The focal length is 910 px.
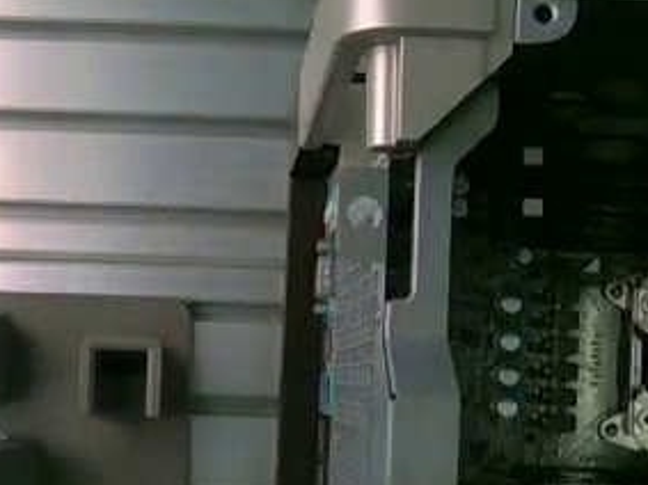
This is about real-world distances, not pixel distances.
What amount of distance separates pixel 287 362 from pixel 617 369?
5.22 inches

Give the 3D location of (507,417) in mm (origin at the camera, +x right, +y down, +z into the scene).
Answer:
(73, 71, 371)

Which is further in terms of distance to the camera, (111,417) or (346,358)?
(111,417)

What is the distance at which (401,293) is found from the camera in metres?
0.24

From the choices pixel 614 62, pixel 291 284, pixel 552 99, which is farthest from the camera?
pixel 291 284

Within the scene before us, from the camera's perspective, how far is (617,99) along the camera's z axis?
352mm

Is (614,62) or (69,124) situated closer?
(614,62)

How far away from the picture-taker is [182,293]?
385 millimetres

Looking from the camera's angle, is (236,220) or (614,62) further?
(236,220)

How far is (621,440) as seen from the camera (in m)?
0.38

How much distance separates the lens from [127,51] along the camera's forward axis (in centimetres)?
39.8

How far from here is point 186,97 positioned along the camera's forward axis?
1.306 ft

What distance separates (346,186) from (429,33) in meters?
0.04

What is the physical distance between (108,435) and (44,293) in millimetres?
66

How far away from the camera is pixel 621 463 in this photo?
0.37 m

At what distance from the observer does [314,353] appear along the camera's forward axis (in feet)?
1.21

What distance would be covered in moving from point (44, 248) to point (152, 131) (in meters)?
0.07

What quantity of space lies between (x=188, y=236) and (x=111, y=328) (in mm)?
52

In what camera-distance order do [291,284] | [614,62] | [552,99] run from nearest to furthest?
[614,62]
[552,99]
[291,284]

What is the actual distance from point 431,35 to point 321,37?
2.11 inches

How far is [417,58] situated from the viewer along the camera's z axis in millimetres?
233

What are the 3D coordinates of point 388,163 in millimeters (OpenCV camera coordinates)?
(16, -20, 243)

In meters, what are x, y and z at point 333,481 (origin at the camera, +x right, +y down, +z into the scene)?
(0.003, 0.084, 0.314)
